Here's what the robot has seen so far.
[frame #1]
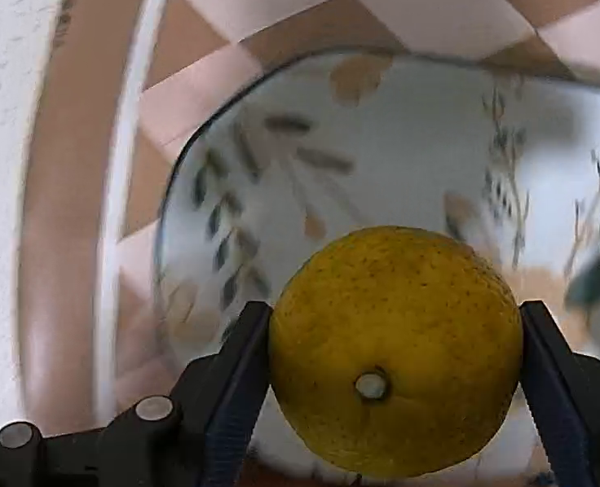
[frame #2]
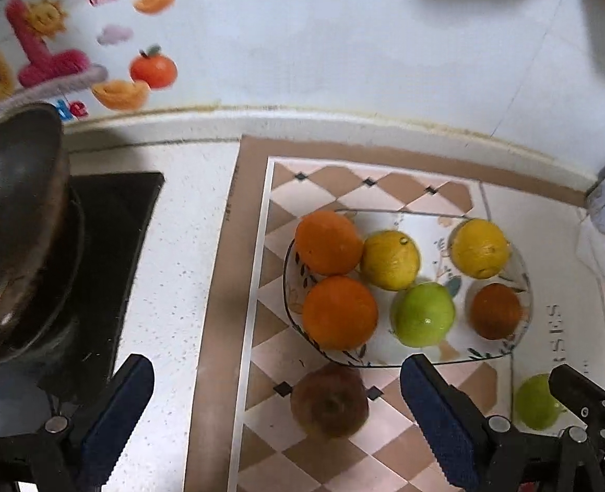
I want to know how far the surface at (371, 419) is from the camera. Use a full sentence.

From the viewpoint of this photo, the surface at (371, 419) is 0.25 m away.

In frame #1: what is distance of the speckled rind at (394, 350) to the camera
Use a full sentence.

The camera is separated from the speckled rind at (394, 350) by 0.09 m.

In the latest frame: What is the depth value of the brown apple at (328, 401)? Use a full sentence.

From where the picture was taken, the brown apple at (328, 401) is about 0.21 m away.

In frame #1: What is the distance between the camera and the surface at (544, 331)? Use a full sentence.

Looking through the camera, the surface at (544, 331) is about 0.09 m away.

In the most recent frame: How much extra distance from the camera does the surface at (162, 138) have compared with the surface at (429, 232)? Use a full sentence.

Behind the surface at (429, 232), at a greater camera distance, sits the surface at (162, 138), by 0.06 m.

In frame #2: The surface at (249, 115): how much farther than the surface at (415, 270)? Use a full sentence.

Subtracting the depth of the surface at (415, 270) from that of the surface at (249, 115) gives 0.09 m.

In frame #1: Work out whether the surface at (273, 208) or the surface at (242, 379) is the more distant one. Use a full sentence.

Given the surface at (273, 208) and the surface at (242, 379), the farther one from the lens is the surface at (273, 208).

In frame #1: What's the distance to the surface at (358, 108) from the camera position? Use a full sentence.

Seen from the camera, the surface at (358, 108) lies at a depth of 0.17 m.

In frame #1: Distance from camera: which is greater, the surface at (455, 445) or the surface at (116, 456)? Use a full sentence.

Of the surface at (455, 445) and the surface at (116, 456), the more distant from the viewpoint is the surface at (455, 445).

